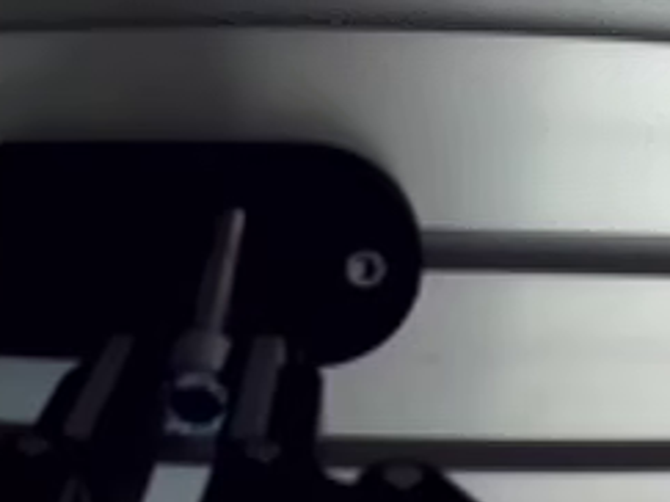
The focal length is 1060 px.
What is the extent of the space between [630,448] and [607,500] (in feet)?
0.045

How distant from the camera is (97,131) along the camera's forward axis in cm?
21.0

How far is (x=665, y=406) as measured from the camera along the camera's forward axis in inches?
8.96

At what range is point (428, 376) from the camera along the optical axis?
0.228 meters

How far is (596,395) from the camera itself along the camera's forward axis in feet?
0.746

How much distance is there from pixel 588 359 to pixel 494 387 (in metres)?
0.021

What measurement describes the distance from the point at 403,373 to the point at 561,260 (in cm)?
4.2

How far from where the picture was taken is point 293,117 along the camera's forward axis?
0.680 ft

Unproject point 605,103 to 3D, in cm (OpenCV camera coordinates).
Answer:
(5.3, -2.9, 20.2)

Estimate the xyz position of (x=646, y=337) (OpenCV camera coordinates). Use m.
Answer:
(0.067, 0.019, 0.222)

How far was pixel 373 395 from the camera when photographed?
9.05 inches

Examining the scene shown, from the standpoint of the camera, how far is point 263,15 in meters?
0.204

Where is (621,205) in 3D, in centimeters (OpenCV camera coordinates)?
(5.8, -0.9, 21.0)

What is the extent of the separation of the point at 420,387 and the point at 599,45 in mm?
83

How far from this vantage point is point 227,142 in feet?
0.683

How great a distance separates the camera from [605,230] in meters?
0.212

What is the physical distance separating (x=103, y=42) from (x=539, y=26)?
0.086m
